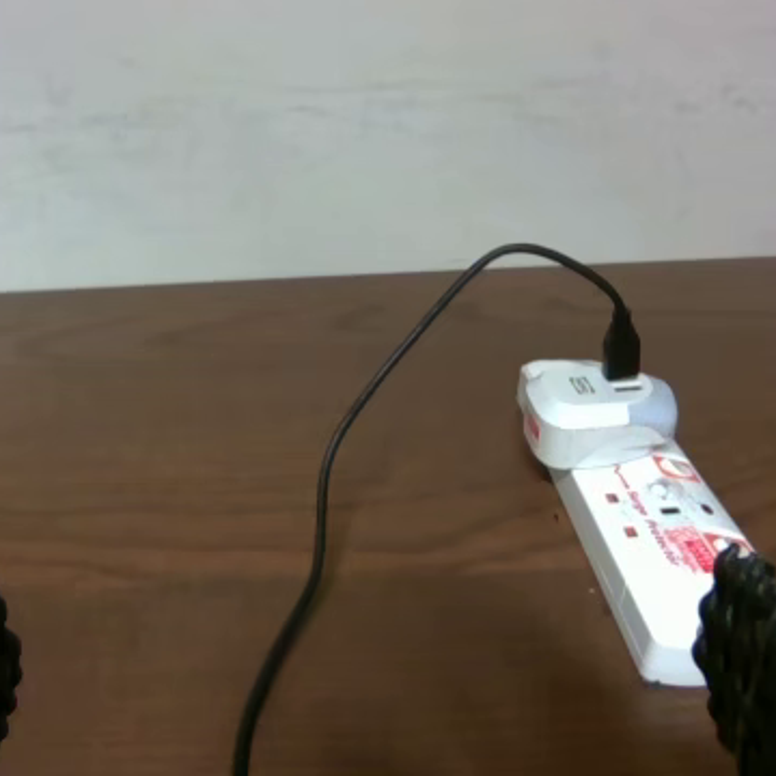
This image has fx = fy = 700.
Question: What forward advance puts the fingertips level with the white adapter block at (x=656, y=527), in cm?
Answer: 17.5 centimeters.

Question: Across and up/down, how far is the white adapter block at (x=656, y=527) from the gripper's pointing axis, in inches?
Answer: Right 5.2 inches / down 4.2 inches.

